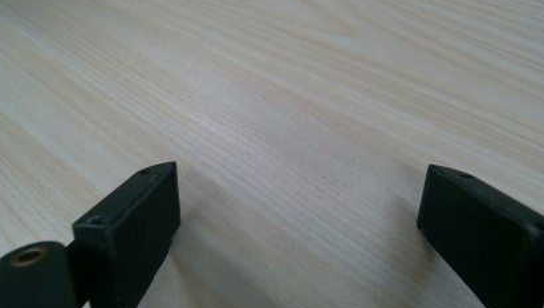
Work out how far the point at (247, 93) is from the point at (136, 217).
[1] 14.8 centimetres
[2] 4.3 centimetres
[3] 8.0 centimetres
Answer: 3
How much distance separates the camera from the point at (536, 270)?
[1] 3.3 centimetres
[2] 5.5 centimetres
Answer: 2
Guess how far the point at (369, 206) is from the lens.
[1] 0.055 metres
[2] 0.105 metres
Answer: 2
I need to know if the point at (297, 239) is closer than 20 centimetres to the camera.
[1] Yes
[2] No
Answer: 1
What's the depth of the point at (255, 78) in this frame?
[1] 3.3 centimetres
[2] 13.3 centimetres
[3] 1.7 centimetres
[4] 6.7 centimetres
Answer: 2
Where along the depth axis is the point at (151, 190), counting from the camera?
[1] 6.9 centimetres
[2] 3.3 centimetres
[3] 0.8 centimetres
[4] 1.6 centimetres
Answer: 1
